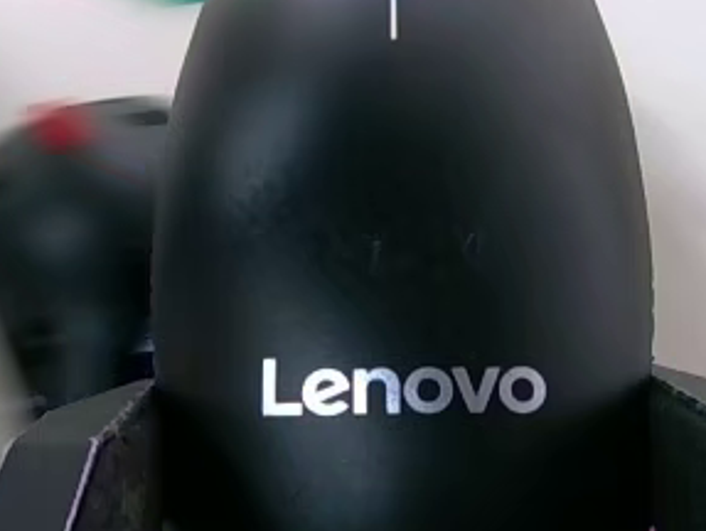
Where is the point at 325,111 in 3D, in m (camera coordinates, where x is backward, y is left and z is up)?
(-0.098, 0.003, 0.015)

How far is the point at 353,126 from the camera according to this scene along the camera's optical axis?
0.10m

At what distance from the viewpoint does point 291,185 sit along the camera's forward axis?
95mm

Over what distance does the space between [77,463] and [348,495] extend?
0.03 meters

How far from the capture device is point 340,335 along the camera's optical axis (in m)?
0.09

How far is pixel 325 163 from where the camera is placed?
95mm

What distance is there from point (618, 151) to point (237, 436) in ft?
0.17

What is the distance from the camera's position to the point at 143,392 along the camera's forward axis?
0.09m

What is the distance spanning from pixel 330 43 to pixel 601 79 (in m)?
0.03

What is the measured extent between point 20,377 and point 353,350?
0.311ft

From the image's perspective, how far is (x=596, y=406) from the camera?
3.55 inches

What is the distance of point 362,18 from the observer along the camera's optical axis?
10.5 centimetres

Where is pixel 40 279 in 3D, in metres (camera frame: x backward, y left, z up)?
(-0.164, 0.054, -0.002)

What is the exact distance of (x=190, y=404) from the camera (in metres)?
0.09
